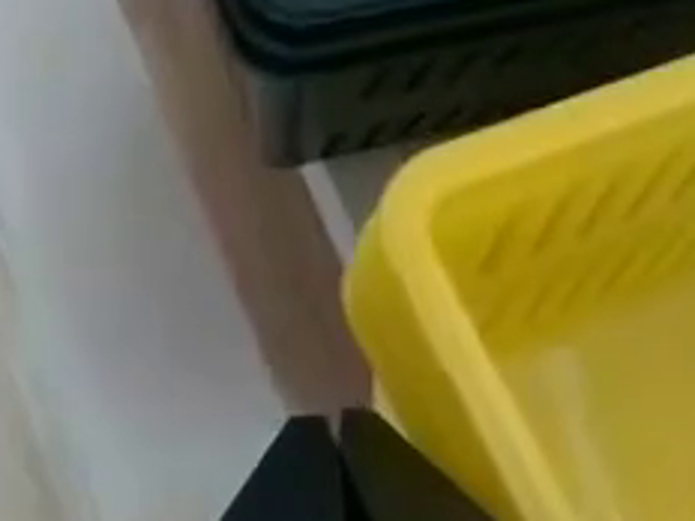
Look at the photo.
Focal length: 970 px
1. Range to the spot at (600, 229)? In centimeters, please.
Roughly 12.6 centimeters
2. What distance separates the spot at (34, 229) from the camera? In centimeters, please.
Roughly 21.0 centimeters
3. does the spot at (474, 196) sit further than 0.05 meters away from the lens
Yes
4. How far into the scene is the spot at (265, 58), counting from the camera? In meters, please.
Roughly 0.116 meters
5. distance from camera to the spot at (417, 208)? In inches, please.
Roughly 3.7 inches
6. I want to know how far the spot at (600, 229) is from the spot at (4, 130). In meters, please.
Roughly 0.147 meters
